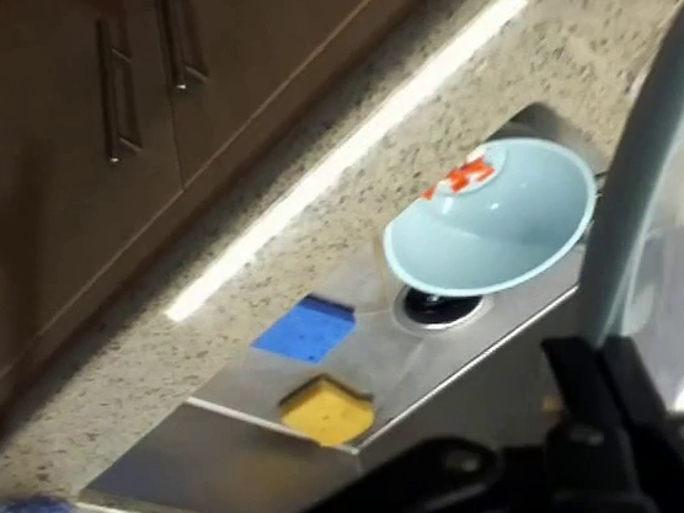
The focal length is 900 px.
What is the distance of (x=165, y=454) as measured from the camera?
900 mm

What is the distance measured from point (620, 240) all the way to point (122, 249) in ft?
1.907

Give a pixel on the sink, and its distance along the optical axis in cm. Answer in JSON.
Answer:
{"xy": [242, 474], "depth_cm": 96.0}

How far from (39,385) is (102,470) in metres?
0.102

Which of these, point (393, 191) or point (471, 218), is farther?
point (471, 218)

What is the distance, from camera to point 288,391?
3.302 feet

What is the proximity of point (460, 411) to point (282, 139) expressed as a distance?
523 mm

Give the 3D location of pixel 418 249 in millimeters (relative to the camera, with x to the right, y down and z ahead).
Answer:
(69, -6, 804)

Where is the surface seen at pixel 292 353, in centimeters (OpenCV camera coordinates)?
(-5.0, 10.1, 93.5)

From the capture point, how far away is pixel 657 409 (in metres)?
0.135

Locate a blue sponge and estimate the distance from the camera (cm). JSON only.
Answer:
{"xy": [308, 329], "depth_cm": 90.9}

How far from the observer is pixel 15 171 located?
3.132ft

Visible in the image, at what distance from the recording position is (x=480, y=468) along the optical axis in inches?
4.65

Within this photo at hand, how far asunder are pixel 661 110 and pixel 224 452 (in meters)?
0.865

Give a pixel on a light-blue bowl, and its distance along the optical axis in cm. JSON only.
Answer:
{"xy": [502, 223], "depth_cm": 82.1}

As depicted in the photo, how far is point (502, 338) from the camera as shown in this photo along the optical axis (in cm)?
101.9

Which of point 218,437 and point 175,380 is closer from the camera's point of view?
point 175,380

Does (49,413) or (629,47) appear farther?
(49,413)

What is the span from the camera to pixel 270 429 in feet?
3.436

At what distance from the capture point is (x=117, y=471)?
840mm

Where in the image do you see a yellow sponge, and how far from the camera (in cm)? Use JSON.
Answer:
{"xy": [326, 412], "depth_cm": 101.9}
